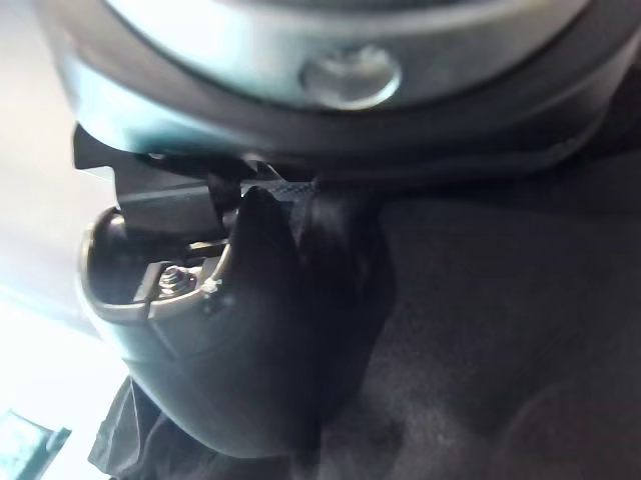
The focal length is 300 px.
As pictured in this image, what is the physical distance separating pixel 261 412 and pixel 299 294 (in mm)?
27

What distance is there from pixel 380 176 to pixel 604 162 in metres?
0.055

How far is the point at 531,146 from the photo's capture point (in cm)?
6.8

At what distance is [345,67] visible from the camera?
47 millimetres

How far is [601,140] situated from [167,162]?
3.52 inches

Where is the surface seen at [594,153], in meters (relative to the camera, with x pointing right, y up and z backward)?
(0.062, 0.021, -0.069)

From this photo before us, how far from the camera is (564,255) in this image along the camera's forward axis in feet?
0.234

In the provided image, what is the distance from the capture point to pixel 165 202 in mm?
52

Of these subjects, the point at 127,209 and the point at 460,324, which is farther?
the point at 460,324

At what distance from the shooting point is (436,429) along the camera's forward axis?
6.5 centimetres

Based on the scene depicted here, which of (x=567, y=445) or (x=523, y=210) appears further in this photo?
(x=523, y=210)

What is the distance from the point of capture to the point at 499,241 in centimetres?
7.8

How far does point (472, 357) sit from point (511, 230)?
3.5cm

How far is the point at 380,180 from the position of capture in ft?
0.228

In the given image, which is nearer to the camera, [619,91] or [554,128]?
[554,128]

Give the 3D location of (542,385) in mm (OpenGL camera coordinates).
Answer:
(45, -30, -63)

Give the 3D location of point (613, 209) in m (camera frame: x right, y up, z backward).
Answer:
(0.067, 0.008, -0.070)

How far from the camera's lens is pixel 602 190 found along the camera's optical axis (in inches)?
2.79

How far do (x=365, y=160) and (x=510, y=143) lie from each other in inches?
1.36

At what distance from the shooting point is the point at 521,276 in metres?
0.077

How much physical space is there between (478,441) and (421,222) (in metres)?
0.051
